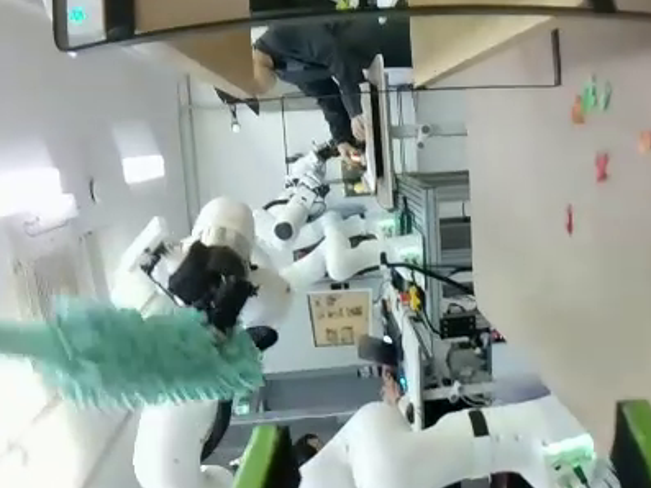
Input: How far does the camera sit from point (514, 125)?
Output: Roughly 2.4 ft.
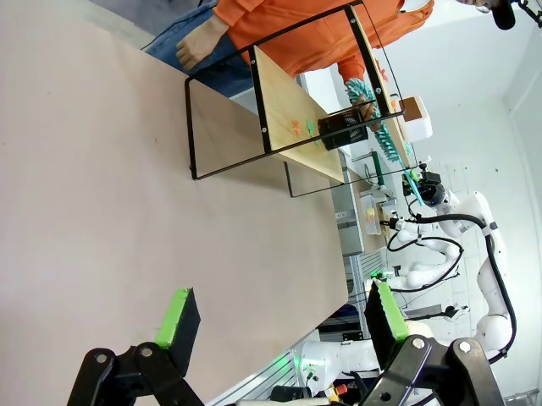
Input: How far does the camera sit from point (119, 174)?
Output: Roughly 1.3 ft.
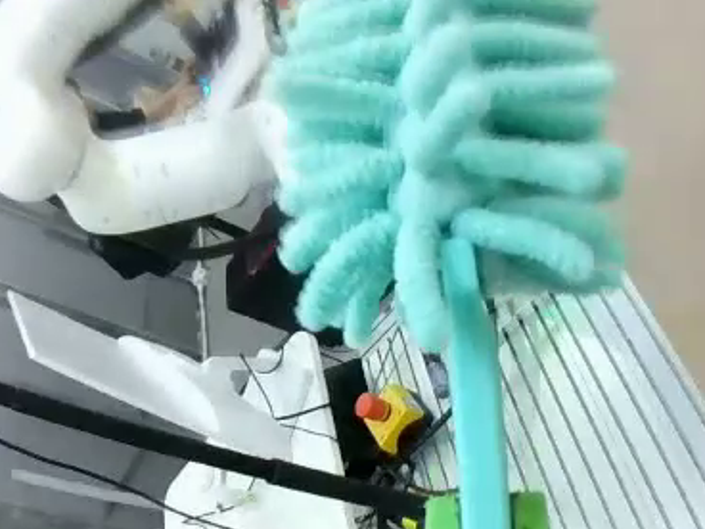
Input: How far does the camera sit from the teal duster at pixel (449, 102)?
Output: Roughly 0.4 ft.
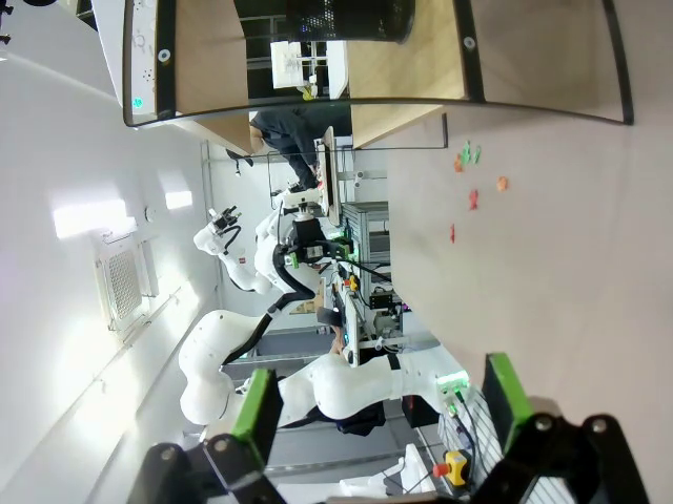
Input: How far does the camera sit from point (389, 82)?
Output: Roughly 1.1 ft.
